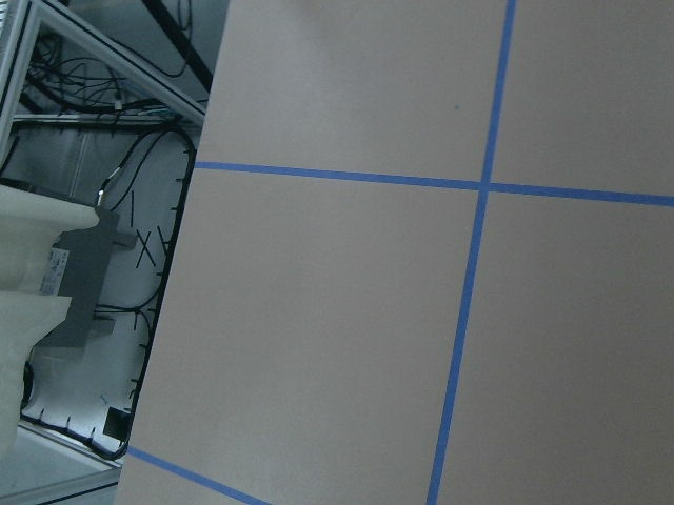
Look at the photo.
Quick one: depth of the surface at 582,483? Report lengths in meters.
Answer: About 0.449 m.
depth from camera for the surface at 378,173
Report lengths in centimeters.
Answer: About 58.0 cm.
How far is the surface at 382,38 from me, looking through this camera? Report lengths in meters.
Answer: About 0.610 m.
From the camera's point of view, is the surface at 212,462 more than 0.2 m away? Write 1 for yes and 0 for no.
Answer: 1
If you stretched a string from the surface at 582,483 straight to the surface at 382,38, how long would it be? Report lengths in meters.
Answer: About 0.535 m.
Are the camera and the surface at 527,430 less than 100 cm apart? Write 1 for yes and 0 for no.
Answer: 1
